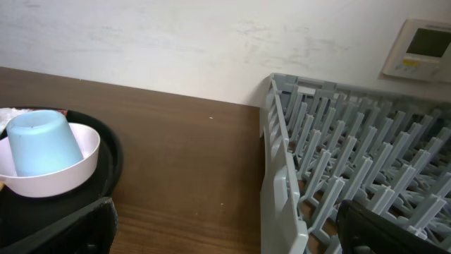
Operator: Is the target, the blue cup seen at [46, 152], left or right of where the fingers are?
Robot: Easy: left.
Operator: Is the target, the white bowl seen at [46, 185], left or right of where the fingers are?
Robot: Easy: left.
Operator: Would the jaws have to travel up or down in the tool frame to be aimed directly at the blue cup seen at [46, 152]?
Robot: Move down.
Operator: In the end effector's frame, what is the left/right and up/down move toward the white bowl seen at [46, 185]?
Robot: Go 20.7 centimetres left and 10.1 centimetres down.
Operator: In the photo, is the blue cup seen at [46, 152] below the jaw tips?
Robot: No.
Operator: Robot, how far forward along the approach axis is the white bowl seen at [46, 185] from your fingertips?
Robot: Around 13.7 centimetres forward.
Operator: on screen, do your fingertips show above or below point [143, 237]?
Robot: The fingertips appear above point [143, 237] in the photo.
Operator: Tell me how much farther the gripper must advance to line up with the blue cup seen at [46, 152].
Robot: About 15.1 centimetres, forward only.
